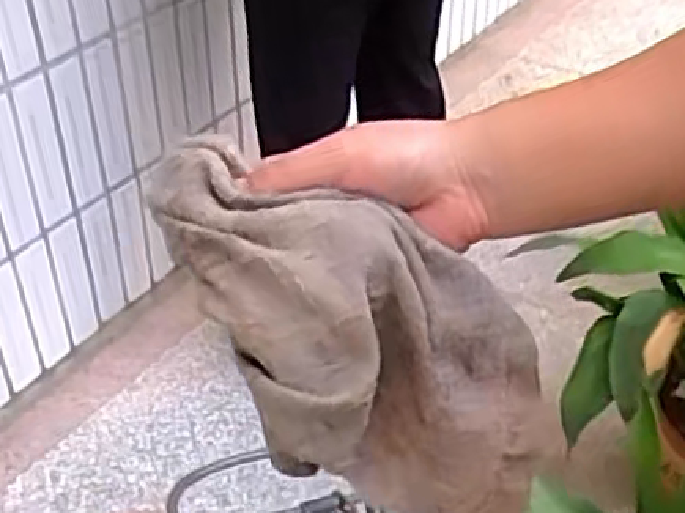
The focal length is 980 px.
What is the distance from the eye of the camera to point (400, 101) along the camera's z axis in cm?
180.7

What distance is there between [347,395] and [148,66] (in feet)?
4.435

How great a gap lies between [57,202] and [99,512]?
1.622 feet

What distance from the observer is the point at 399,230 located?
0.429 meters

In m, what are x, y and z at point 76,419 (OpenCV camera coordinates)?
(-0.448, 0.276, 1.644)

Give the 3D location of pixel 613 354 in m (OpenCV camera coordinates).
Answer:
(0.318, 0.116, 1.145)

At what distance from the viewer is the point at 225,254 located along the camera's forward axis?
1.392 ft

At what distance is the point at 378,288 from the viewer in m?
0.425

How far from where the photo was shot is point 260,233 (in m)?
0.424

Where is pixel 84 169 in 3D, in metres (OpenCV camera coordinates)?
(-0.418, -0.140, 1.612)

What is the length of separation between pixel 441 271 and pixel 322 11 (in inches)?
42.42

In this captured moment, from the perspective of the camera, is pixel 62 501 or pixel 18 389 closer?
pixel 62 501

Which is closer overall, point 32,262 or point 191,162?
point 191,162

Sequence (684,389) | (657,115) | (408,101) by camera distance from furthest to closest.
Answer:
(408,101) → (684,389) → (657,115)

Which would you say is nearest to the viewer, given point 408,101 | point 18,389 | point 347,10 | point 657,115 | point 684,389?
point 657,115

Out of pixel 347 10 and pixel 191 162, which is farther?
pixel 347 10

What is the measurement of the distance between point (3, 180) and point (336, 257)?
1.174 meters

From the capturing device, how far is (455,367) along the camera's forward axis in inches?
17.95

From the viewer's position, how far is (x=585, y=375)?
117.4 centimetres

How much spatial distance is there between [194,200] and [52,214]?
1.213m

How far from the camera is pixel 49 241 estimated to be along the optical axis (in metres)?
1.604

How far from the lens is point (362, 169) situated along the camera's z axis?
43.7 centimetres

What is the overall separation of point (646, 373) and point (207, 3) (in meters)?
1.024
